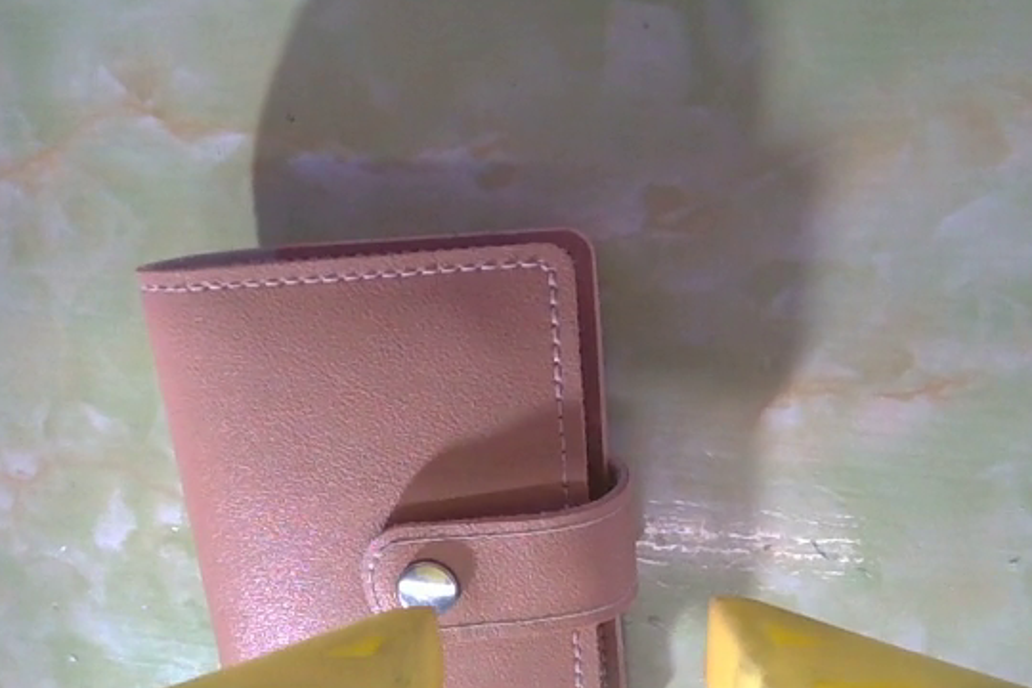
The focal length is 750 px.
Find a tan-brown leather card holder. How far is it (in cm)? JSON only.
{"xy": [387, 408], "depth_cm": 11.6}
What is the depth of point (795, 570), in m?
0.137
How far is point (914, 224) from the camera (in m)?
0.119
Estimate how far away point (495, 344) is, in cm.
11.4
